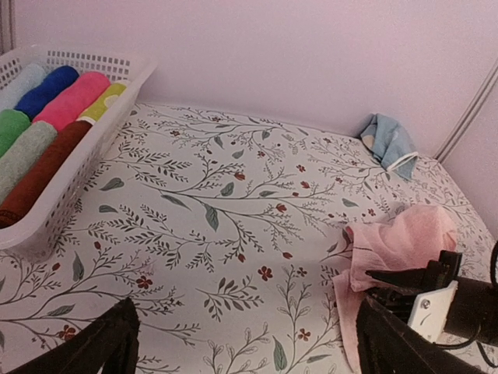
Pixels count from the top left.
> Need to know: does aligning with the pink roll near (63, 111) require a leftward move of the jaws?
yes
> The dark blue roll near (63, 77): how far in front of the fingers, along the direction the hand points? Tell me briefly.
Roughly 28.4 cm ahead of the tips.
> How do I get my jaws over to the light blue roll near (32, 75)? Need all three directions. Answer in a sentence.
Move 32.7 cm left, 11.0 cm up and 26.7 cm forward.
> How far must I translate sideways so my jaws align with the dark blue roll near (63, 77)? Answer in a sentence.
I'd say 27.5 cm left.
